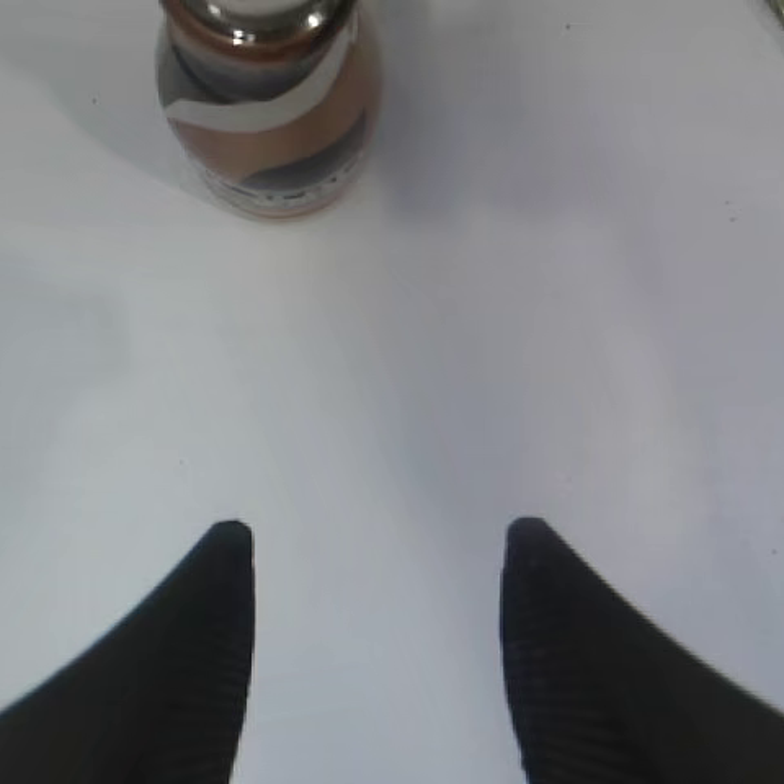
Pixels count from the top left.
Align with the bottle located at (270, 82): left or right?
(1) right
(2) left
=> (2)
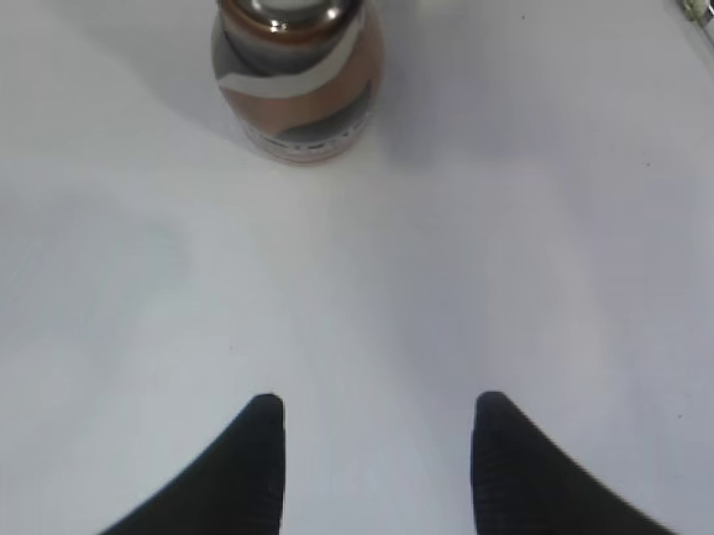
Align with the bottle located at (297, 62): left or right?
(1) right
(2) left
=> (2)
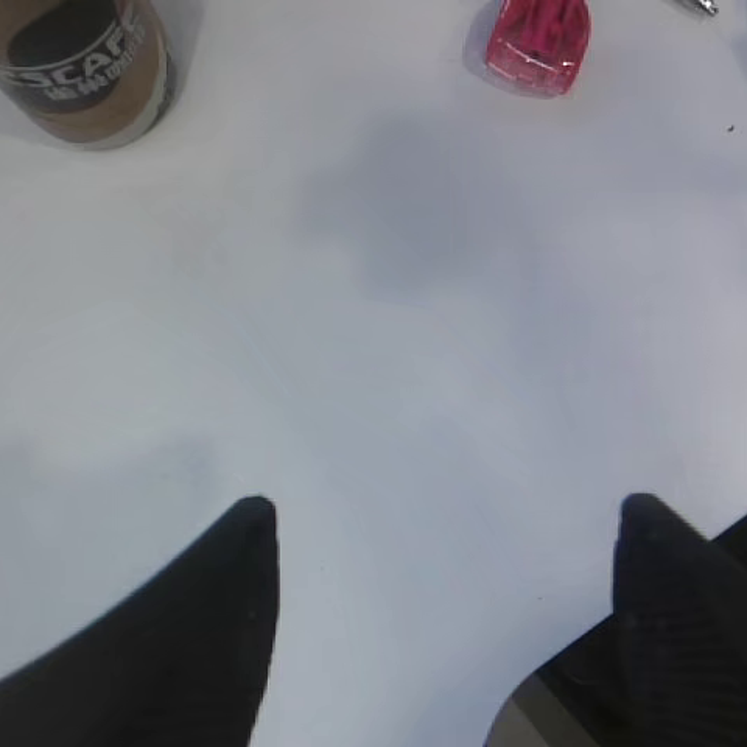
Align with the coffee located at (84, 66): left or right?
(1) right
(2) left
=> (2)
